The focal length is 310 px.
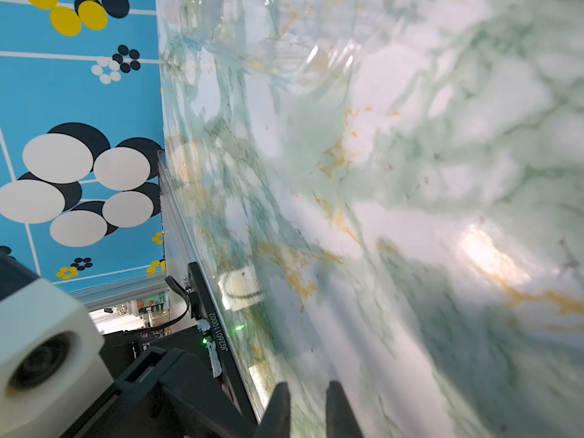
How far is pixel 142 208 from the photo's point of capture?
0.566 m

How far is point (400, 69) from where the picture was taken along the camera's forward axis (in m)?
0.089

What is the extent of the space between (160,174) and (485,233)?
52.1 cm

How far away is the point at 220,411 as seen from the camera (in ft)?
0.473

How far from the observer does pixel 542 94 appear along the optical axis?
0.204ft

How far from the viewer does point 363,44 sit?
0.324 feet

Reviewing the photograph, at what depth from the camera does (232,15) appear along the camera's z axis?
17.5 cm

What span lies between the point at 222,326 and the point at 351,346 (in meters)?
0.208

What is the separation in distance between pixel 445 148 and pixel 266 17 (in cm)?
10.8

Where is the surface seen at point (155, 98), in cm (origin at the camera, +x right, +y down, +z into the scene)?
(-19.4, -16.1, 45.3)

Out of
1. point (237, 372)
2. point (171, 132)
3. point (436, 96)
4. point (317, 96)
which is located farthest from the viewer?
point (171, 132)

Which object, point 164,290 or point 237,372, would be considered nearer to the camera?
point 237,372

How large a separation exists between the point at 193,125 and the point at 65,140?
0.882 ft

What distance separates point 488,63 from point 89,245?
2.102 feet

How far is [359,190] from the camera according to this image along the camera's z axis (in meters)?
0.110

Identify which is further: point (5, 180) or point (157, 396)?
point (5, 180)

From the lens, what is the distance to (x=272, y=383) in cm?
20.5

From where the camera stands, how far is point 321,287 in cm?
13.9

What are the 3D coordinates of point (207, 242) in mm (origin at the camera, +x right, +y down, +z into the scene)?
(-79, 20, 296)

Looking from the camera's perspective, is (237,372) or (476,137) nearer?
(476,137)

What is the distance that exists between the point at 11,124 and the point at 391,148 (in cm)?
49.0

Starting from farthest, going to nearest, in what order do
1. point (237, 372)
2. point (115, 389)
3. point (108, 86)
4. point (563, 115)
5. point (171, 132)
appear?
1. point (108, 86)
2. point (171, 132)
3. point (237, 372)
4. point (115, 389)
5. point (563, 115)

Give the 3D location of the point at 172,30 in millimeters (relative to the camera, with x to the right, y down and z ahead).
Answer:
(-113, -167, 301)
